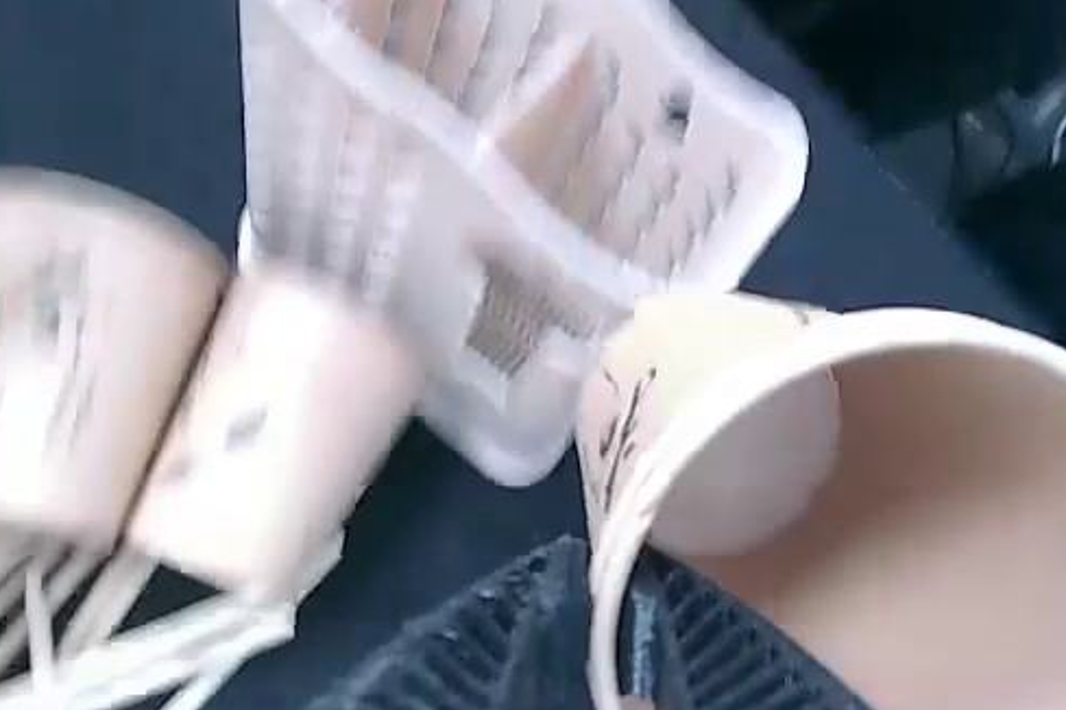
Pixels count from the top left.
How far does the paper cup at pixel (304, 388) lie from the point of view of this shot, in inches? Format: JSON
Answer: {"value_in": 10.9}
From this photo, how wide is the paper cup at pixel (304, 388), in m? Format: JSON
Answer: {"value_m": 0.056}
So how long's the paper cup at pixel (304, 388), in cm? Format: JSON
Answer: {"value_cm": 8.8}
